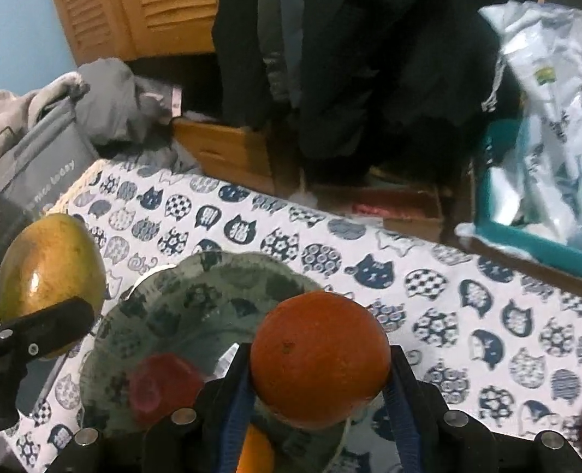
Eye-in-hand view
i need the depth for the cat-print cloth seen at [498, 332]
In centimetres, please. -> 25.4
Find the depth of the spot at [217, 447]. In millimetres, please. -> 65
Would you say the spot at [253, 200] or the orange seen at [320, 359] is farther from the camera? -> spot at [253, 200]
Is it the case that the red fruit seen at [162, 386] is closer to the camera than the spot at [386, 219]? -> Yes.
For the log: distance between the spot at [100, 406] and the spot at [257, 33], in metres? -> 0.548
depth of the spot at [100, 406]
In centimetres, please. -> 26.4
